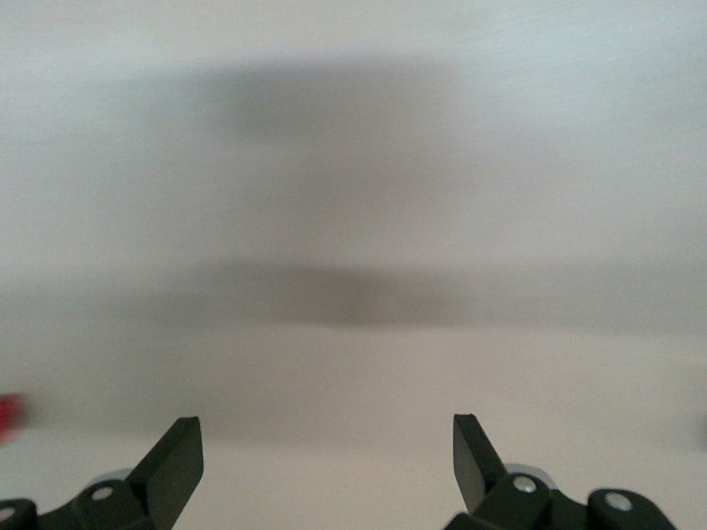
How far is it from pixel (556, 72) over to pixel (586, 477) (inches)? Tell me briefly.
Roughly 9.8 inches.
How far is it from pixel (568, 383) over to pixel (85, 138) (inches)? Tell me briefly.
Roughly 12.1 inches.
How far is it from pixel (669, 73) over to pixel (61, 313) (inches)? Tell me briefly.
Roughly 14.5 inches.
